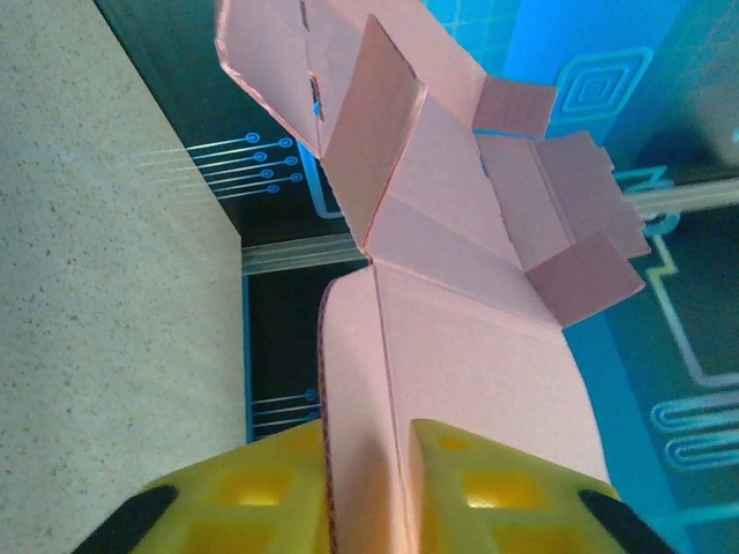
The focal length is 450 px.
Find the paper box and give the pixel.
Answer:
(462, 242)

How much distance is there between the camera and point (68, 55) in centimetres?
34.1

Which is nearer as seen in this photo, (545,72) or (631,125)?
(545,72)

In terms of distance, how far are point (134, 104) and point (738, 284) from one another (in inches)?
37.13

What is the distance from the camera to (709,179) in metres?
0.796

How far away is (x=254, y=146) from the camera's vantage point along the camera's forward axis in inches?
23.13

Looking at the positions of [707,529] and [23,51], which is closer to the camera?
[23,51]

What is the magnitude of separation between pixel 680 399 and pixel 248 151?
2.455 ft

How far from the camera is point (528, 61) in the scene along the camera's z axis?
525 mm

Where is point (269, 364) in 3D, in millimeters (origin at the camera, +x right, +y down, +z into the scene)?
(-168, 148, 758)

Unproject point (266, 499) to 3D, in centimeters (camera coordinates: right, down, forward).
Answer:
(-1.7, 3.6, 7.1)

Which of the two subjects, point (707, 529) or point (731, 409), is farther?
point (731, 409)

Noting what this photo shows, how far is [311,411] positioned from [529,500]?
69.4cm

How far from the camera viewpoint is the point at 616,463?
66.9 cm

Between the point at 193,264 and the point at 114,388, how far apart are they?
0.731ft

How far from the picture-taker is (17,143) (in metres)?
0.275

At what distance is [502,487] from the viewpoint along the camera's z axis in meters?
0.071

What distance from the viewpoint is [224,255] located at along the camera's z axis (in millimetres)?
673
